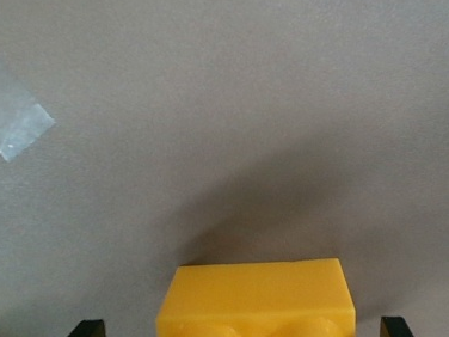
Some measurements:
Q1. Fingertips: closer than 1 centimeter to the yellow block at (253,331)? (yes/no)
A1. No

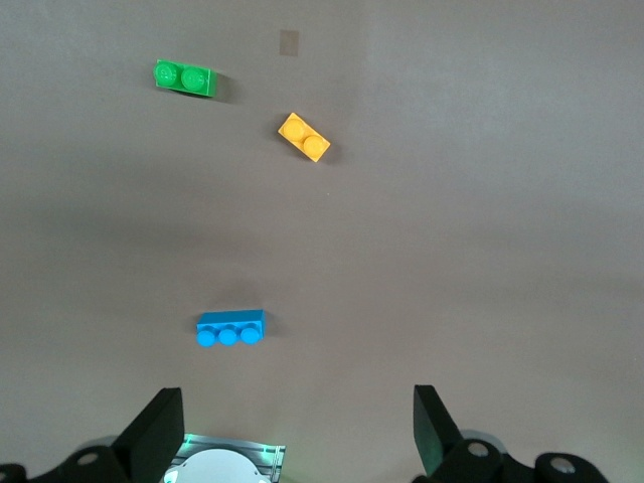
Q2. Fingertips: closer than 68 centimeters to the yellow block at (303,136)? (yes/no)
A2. Yes

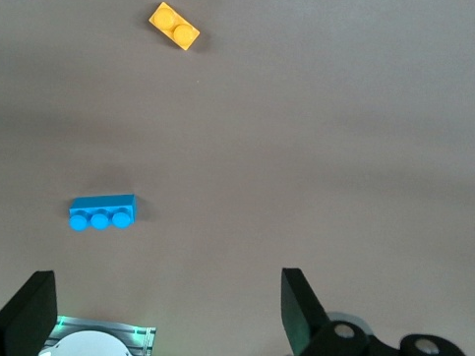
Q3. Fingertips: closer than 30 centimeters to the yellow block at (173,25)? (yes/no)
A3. No

